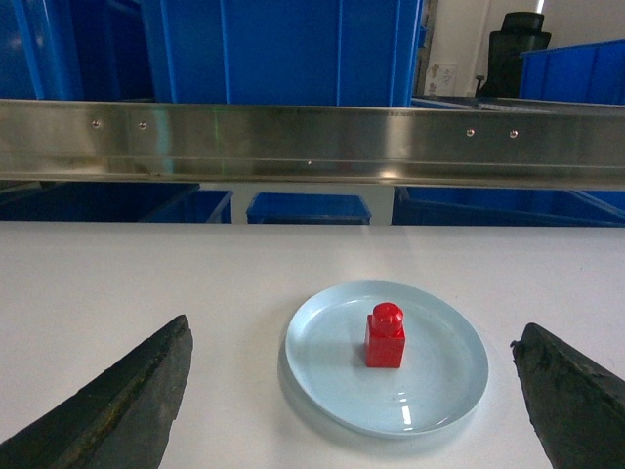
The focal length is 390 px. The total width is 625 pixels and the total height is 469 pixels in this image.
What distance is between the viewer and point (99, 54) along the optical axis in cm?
49.9

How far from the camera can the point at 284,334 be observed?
387 millimetres

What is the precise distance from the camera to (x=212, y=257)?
0.508 meters

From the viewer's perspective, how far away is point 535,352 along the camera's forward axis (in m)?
0.091

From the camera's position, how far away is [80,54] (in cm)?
47.5

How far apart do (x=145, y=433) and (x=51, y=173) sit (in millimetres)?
544

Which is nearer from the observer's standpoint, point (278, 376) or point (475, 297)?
point (278, 376)

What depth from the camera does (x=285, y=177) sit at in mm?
512

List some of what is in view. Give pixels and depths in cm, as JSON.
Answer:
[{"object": "red block", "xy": [384, 336], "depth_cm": 33.5}, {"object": "pale blue plate", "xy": [322, 376], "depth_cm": 34.2}]

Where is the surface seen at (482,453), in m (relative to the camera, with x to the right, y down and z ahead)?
(0.122, 0.156, 0.286)

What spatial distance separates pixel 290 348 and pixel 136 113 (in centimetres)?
33.6

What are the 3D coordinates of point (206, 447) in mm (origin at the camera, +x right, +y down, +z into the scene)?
(-83, 153, 289)

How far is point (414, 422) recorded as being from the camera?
304 mm

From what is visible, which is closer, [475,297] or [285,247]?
[475,297]

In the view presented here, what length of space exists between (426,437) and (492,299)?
213 mm

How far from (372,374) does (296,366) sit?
0.068 metres

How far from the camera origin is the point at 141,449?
7.6 cm

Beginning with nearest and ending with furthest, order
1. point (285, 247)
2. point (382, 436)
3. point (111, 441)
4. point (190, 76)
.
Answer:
point (111, 441), point (382, 436), point (190, 76), point (285, 247)
